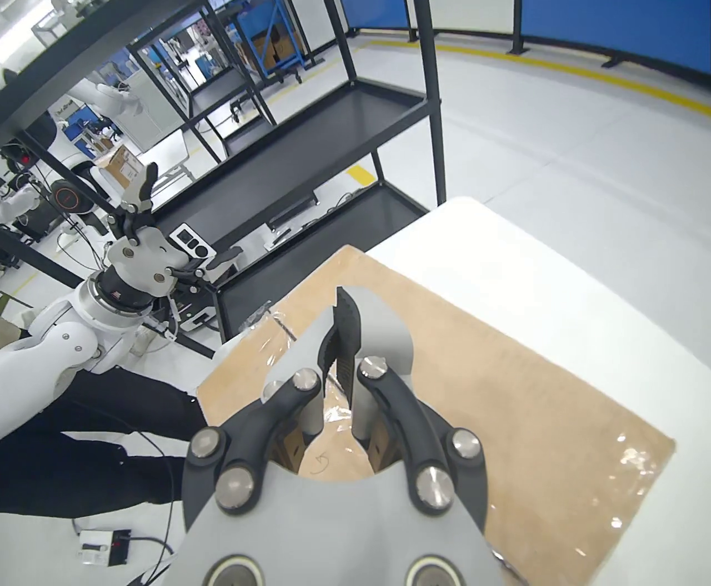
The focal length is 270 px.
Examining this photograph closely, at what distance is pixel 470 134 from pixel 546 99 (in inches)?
21.78

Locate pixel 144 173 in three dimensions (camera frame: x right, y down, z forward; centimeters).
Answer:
(-19.9, -12.0, 25.2)

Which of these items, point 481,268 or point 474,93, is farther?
point 474,93

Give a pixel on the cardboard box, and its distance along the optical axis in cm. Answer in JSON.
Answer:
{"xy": [500, 398], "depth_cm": 18.6}

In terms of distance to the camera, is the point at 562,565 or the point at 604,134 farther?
the point at 604,134

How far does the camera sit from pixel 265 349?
279mm

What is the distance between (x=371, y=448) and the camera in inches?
3.39

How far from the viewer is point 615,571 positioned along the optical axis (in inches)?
8.37

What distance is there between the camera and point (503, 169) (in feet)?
4.426

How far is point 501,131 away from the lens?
1512 mm

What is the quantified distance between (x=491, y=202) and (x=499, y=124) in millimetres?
712

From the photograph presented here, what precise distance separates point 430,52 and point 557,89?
1.854 m

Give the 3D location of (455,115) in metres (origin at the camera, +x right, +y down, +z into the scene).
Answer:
(0.718, -1.216, 1.735)

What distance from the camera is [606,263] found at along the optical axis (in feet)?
3.118

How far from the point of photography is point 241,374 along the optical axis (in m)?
0.271

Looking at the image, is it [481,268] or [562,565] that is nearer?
[562,565]

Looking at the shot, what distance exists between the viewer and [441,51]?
7.508 feet

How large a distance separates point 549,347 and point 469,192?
122.3cm
